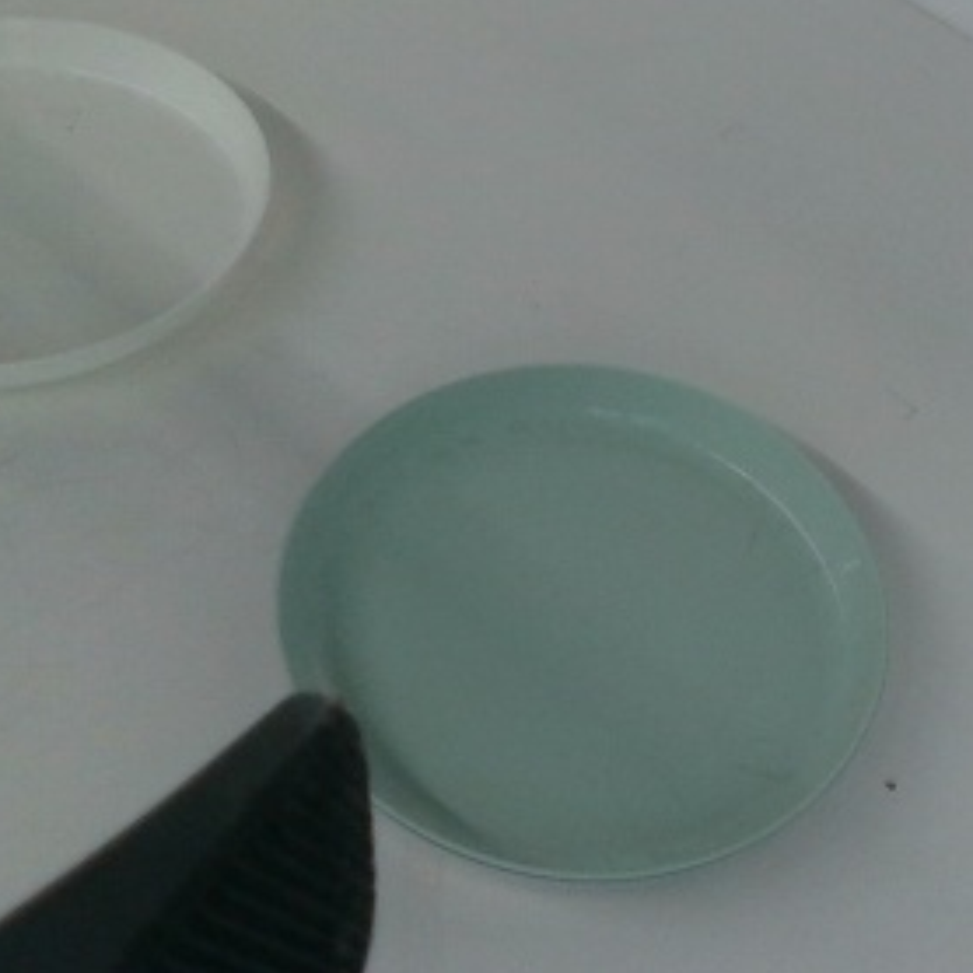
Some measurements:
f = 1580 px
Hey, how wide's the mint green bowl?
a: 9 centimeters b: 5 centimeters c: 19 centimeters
c
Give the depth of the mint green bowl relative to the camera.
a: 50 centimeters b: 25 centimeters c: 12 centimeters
a
